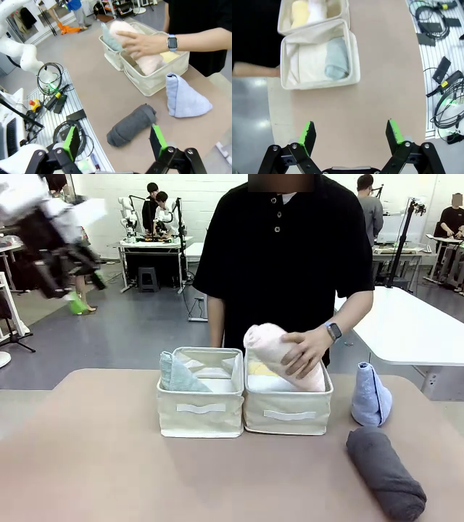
the spot at 322,87 depth: 21.7 in
camera depth of the grey-green towel @ 336,63: 14.3 in
the spot at 322,87–the grey-green towel @ 336,63 distance: 8.4 in
depth reading for the spot at 437,63: 23.0 in
the spot at 235,85 farther than the spot at 364,151 by: 53.5 in
